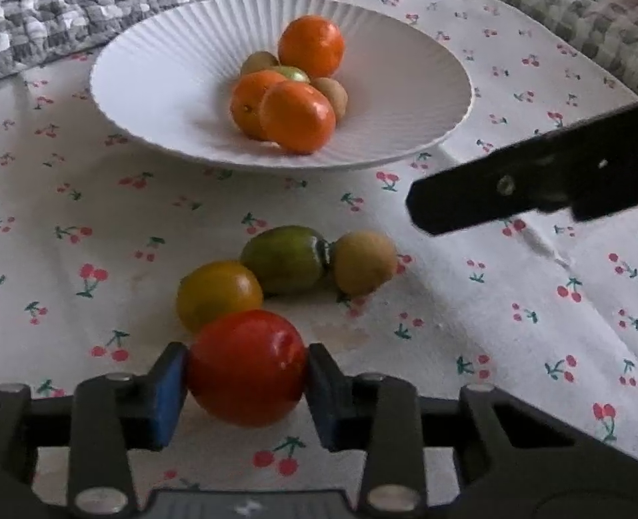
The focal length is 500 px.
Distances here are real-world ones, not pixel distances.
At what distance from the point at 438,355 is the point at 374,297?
3.6cm

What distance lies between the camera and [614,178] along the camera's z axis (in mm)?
105

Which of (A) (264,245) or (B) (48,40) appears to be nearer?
(A) (264,245)

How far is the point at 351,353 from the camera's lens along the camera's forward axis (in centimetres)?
18.6

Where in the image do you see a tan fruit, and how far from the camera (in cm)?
[364, 263], 19.4 cm

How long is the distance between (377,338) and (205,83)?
7.49 inches

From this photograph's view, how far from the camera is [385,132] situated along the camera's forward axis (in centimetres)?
24.8

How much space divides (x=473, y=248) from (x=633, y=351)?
0.094 m

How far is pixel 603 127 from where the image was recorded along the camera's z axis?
101mm

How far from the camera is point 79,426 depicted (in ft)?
0.245

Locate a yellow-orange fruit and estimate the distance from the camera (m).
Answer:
(219,295), 0.175 m

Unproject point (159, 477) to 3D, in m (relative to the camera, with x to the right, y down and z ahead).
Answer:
(-0.050, 0.072, 0.145)

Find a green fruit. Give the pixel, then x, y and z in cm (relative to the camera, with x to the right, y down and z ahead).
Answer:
(285, 258), at (-1.3, 0.0, 18.9)

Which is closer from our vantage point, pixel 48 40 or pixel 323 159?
pixel 323 159

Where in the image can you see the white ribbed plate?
[147, 83]

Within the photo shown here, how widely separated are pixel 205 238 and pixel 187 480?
0.360ft

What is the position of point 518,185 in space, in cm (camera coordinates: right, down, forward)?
(5.6, -2.0, 12.9)

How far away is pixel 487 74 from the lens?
0.336 metres

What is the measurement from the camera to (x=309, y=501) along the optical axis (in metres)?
0.063

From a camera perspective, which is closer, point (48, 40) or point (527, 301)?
point (527, 301)

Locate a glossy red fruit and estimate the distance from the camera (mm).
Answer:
(247,367), 128 mm

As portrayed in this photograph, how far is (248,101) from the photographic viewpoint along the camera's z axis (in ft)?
0.786
